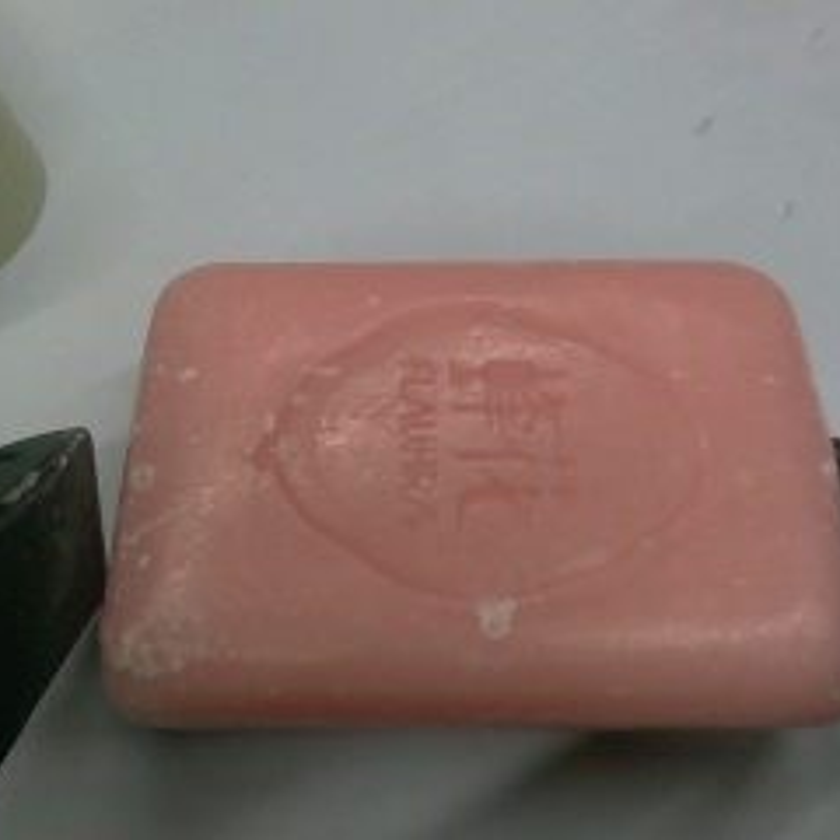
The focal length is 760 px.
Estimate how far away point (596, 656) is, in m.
0.064
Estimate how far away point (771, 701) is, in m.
0.064
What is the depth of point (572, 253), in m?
0.123
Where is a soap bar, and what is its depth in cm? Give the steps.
Pixel: (484, 502)
Edge pixels: (491, 267), (491, 722)
Size in pixels = 722 - 267 = 455 px
Physical size ≈ 4.5 cm
Distance = focal length · physical size / size in pixels = 760 · 4.5 / 455 = 7.5 cm
